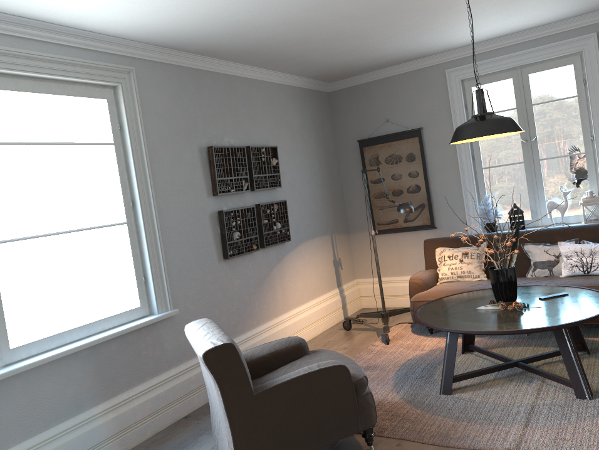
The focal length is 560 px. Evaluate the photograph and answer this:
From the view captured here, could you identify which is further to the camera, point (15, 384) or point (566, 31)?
point (566, 31)

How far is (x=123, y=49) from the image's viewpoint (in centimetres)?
393

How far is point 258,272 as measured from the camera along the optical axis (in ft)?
16.8

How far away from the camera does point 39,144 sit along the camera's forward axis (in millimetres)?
3373

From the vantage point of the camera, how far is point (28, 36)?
3.32 meters

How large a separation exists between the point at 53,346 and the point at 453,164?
4397 mm

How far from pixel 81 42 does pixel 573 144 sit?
4.56m

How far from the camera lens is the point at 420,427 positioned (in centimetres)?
329

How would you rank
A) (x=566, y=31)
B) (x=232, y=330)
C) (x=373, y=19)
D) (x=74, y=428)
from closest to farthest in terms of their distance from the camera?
(x=74, y=428)
(x=373, y=19)
(x=232, y=330)
(x=566, y=31)

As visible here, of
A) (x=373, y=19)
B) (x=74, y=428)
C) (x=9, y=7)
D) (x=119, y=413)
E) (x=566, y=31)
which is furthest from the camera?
(x=566, y=31)

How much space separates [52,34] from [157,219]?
1.40 m

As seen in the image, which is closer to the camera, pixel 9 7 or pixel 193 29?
pixel 9 7

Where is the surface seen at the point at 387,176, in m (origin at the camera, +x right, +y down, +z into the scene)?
(1.02, -0.56, 6.42)

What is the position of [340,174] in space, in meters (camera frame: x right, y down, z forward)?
(0.50, -0.61, 6.76)

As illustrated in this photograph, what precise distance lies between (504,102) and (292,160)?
2284 mm

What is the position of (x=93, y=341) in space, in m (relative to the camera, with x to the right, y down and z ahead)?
(-1.28, 0.72, 3.44)

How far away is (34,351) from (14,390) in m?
0.24

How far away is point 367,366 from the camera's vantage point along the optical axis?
14.6ft

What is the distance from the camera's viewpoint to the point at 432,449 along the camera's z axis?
3039 mm

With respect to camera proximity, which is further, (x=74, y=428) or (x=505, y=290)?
(x=505, y=290)

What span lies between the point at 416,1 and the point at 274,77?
6.37ft

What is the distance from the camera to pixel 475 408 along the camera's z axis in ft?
11.3

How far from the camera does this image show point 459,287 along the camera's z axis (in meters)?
4.99
